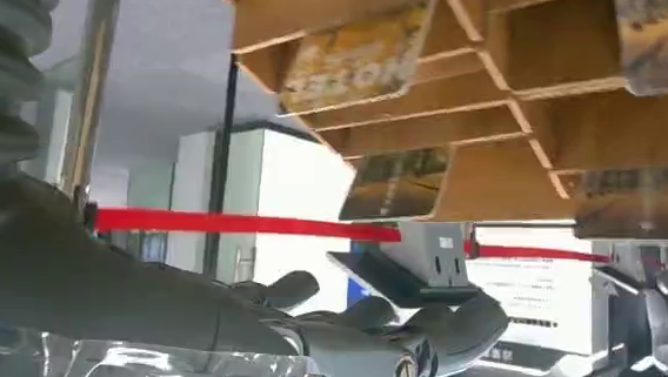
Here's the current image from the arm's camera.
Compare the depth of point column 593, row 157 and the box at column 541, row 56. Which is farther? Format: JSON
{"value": "point column 593, row 157"}
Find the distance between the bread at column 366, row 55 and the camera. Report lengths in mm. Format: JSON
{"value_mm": null}
